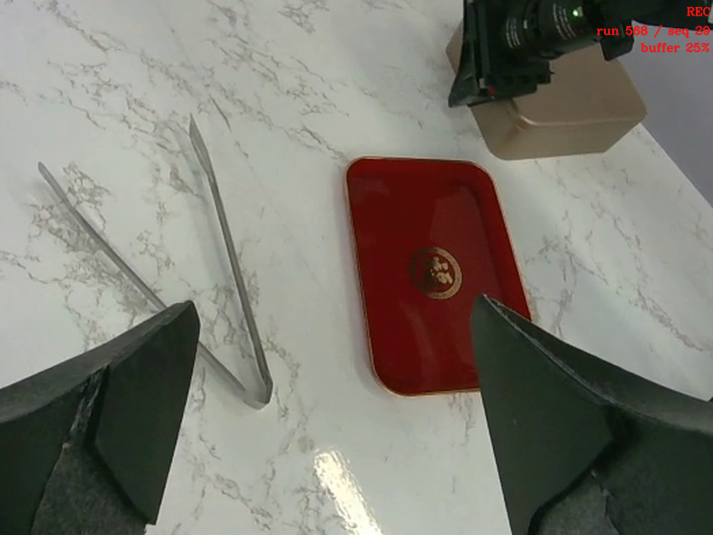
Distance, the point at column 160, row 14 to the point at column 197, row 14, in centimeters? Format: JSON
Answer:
{"value_cm": 4.0}
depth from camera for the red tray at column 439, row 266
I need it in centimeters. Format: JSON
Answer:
{"value_cm": 52.8}
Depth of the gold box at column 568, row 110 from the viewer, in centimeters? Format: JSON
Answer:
{"value_cm": 57.4}
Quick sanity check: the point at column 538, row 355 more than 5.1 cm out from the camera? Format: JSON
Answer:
{"value": true}
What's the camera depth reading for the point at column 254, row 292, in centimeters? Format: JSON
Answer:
{"value_cm": 46.6}
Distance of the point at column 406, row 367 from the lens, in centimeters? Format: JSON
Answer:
{"value_cm": 47.6}
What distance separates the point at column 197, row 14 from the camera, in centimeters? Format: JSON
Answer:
{"value_cm": 58.0}
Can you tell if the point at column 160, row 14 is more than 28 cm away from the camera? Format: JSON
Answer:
{"value": true}
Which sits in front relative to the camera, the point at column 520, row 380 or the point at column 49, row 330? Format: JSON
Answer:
{"value": "point at column 520, row 380"}
